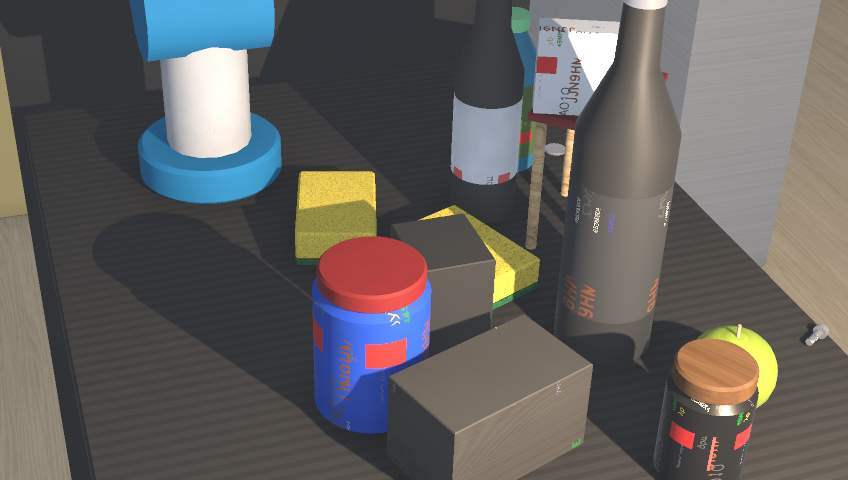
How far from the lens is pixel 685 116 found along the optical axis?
2140 millimetres

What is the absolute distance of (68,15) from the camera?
134.5cm

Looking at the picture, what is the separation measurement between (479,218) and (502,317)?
14.4cm

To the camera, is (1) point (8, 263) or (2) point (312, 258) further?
(1) point (8, 263)

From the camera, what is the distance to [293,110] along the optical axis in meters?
1.334

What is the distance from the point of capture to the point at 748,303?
1069 millimetres

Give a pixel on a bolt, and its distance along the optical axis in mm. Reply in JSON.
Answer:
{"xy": [817, 334], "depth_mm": 1022}

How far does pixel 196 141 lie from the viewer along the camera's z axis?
116.7 centimetres

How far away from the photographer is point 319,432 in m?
0.921

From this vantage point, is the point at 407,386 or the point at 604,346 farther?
the point at 604,346

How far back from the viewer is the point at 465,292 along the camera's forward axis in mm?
944

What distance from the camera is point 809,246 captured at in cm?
245.8

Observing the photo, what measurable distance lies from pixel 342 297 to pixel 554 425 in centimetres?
17.1

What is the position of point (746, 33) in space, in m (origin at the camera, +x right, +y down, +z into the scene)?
(0.523, -0.335, 2.091)

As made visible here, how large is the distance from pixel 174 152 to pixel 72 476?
2.174 feet

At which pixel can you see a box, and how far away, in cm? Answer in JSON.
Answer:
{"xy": [489, 406], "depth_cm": 83.8}

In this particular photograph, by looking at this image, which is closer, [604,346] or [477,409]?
[477,409]

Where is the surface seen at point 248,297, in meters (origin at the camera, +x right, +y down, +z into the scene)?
(-0.144, 0.047, 1.056)

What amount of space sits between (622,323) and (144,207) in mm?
457
